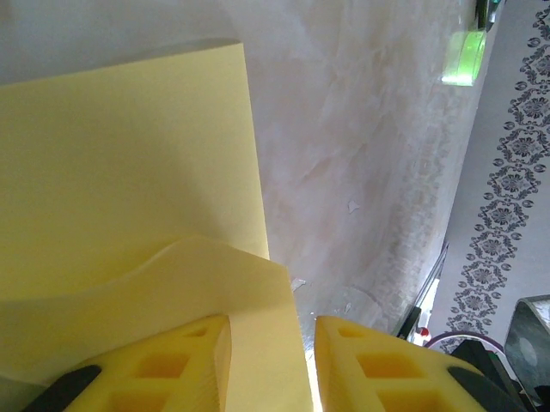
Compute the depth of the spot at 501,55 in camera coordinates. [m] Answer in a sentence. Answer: The estimated depth of the spot at 501,55 from the camera is 0.510 metres.
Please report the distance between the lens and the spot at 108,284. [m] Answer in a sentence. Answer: The distance from the camera to the spot at 108,284 is 0.065 metres.
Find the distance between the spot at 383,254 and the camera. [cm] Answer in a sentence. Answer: The camera sees the spot at 383,254 at a depth of 24.6 centimetres.
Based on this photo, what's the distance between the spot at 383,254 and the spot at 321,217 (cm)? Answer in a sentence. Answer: The Euclidean distance from the spot at 383,254 to the spot at 321,217 measures 12.6 centimetres.
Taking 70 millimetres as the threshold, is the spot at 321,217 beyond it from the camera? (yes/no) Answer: Yes
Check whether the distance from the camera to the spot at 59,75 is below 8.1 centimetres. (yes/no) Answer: Yes
